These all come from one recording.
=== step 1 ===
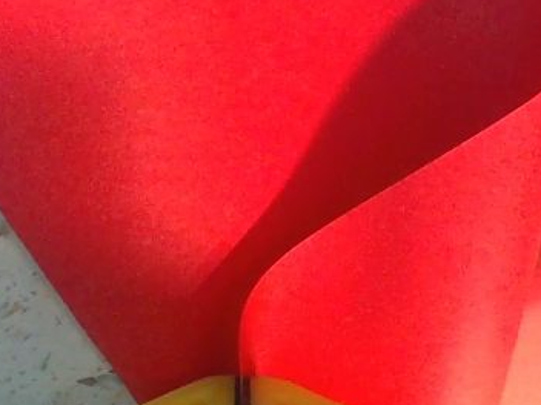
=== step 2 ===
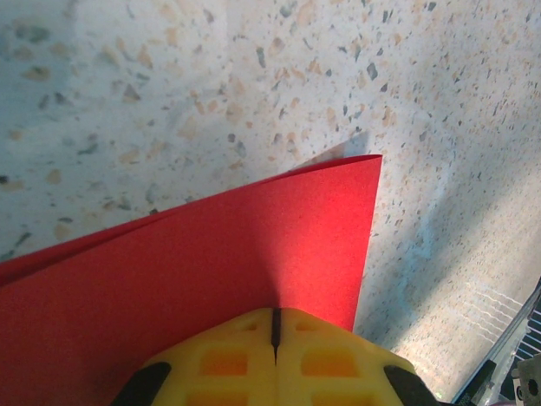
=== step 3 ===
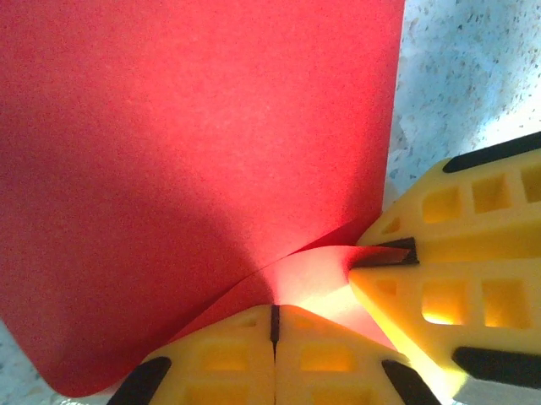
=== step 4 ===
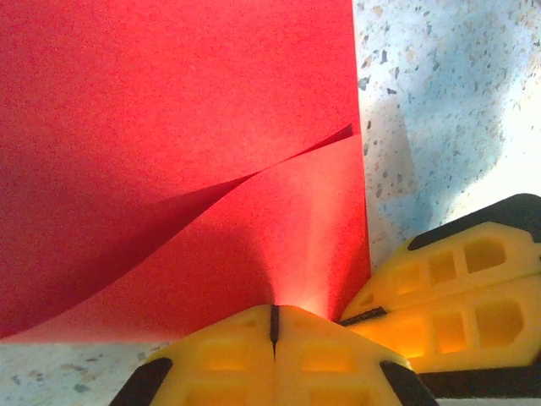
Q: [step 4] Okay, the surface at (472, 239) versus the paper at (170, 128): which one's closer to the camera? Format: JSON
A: {"result": "paper at (170, 128)"}
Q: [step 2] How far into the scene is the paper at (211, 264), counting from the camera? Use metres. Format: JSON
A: {"result_m": 0.071}
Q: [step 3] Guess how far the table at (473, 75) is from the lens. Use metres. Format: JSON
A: {"result_m": 0.116}
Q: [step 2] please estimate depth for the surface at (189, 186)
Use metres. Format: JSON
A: {"result_m": 0.063}
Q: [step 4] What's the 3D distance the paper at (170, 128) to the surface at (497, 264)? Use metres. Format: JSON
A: {"result_m": 0.088}
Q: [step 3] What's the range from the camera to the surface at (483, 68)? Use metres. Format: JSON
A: {"result_m": 0.118}
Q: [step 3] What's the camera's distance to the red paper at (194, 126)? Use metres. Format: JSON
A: {"result_m": 0.063}
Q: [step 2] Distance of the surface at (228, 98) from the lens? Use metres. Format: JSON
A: {"result_m": 0.062}
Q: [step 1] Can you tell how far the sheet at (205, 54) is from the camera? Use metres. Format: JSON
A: {"result_m": 0.086}
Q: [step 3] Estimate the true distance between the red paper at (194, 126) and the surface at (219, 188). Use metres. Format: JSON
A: {"result_m": 0.014}
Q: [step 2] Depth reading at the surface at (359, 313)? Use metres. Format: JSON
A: {"result_m": 0.131}
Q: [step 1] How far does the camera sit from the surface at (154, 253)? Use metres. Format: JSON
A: {"result_m": 0.087}
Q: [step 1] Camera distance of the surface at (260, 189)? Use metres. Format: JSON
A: {"result_m": 0.091}
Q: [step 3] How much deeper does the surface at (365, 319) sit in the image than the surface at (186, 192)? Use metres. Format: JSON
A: {"result_m": 0.054}
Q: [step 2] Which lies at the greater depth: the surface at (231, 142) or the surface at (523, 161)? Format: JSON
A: {"result": "surface at (523, 161)"}
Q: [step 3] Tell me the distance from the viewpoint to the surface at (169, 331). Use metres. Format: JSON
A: {"result_m": 0.075}
